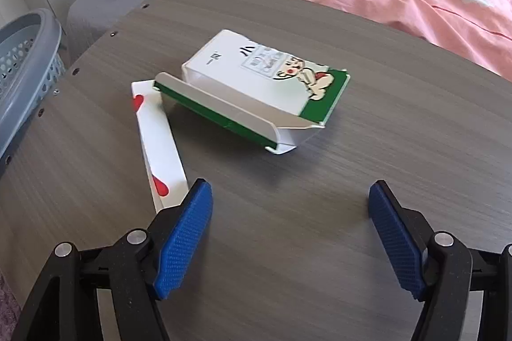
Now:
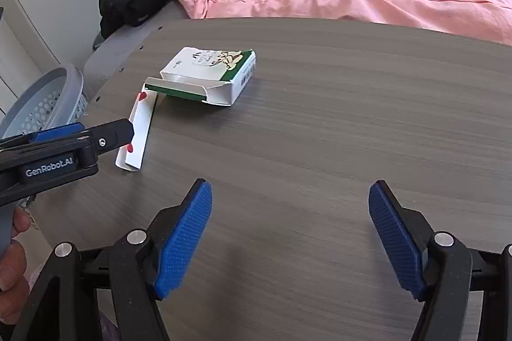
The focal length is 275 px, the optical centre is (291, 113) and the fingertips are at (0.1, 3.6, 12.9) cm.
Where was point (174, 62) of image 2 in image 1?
[208, 53]
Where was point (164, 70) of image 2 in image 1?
[188, 64]
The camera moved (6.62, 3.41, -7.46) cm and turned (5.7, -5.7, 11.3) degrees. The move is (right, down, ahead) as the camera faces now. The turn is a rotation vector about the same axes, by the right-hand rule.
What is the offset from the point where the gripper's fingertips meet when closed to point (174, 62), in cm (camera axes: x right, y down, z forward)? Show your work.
Match in image 1: (208, 53)
Lens distortion: too large to triangulate
Depth by eye ≈ 21.9 cm
Right of the camera ≈ -10.1 cm
Down from the camera ≈ -4.4 cm
From the fingertips = (right, down, depth) - fingertips = (-10.1, -4.4, 21.9) - (0.1, 3.6, 12.9) = (-10.2, -8.0, 9.0) cm
Between the fingers? no
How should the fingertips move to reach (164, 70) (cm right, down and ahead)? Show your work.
Match in image 1: (188, 64)
Lens distortion: too large to triangulate
Depth by eye ≈ 21.4 cm
Right of the camera ≈ -10.8 cm
Down from the camera ≈ -3.7 cm
From the fingertips = (right, down, depth) - fingertips = (-10.8, -3.7, 21.4) - (0.1, 3.6, 12.9) = (-10.9, -7.3, 8.5) cm
Between the fingers? no
